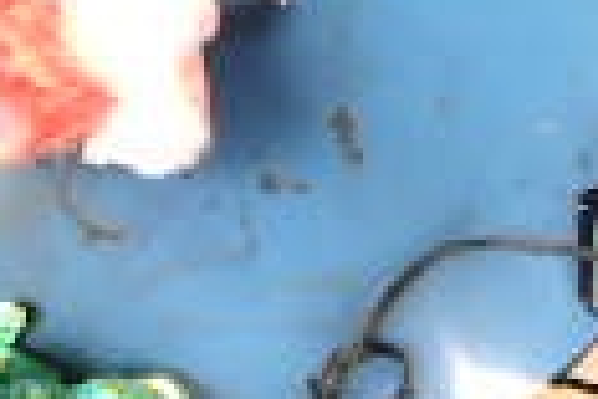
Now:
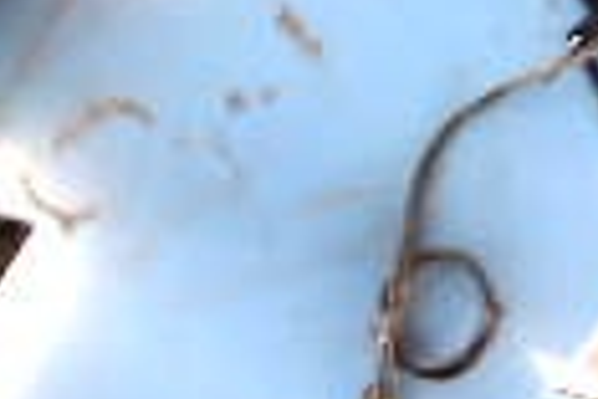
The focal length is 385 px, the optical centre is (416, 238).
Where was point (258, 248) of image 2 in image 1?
[245, 301]
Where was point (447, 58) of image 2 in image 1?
[465, 194]
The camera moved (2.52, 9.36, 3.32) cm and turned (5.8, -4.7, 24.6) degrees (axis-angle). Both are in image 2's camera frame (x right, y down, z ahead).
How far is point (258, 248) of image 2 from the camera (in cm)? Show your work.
In image 1: (245, 301)
Lens distortion: too large to triangulate
Estimated depth ≈ 19.3 cm
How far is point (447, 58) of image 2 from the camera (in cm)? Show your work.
In image 1: (465, 194)
Lens distortion: too large to triangulate
Estimated depth ≈ 23.0 cm
